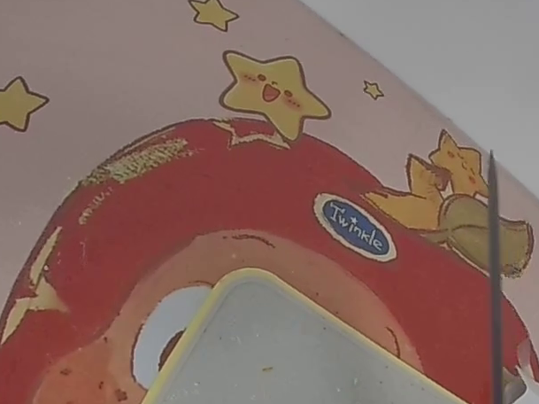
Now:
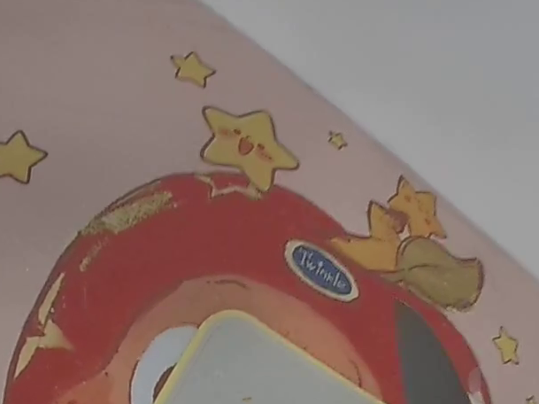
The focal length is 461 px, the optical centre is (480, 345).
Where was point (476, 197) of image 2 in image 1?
[524, 154]
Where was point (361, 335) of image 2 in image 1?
[399, 300]
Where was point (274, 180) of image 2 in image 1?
[303, 129]
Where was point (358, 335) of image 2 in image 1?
[395, 300]
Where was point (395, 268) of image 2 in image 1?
[437, 227]
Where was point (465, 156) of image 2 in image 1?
[512, 108]
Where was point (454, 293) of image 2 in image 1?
[502, 258]
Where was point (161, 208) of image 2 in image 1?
[174, 157]
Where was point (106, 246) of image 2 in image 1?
[110, 197]
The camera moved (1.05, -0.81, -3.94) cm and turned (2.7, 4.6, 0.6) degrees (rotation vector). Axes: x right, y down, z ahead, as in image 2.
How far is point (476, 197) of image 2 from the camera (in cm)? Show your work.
Match in image 1: (524, 154)
Lens distortion: too large to triangulate
Estimated depth ≈ 47.6 cm
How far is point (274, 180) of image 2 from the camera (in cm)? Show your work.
Match in image 1: (303, 129)
Lens distortion: too large to triangulate
Estimated depth ≈ 32.2 cm
